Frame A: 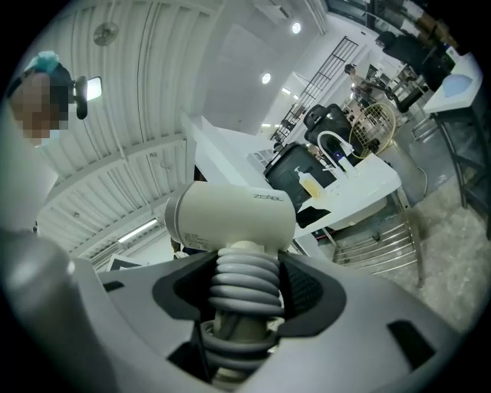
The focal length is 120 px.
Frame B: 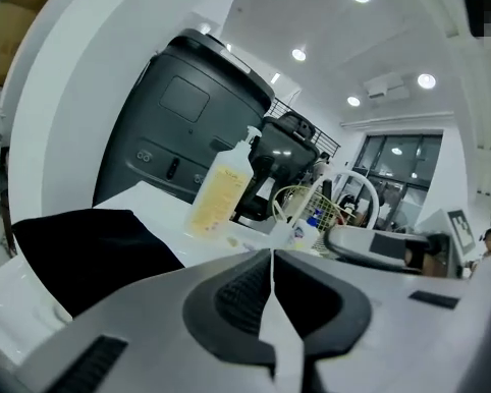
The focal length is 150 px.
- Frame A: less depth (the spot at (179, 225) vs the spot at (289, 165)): the spot at (179, 225)
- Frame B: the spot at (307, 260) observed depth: 0.09 m
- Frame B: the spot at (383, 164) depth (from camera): 4.23 m
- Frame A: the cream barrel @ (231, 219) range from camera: 0.10 m
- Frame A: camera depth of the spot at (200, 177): 3.07 m
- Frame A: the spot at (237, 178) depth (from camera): 1.25 m
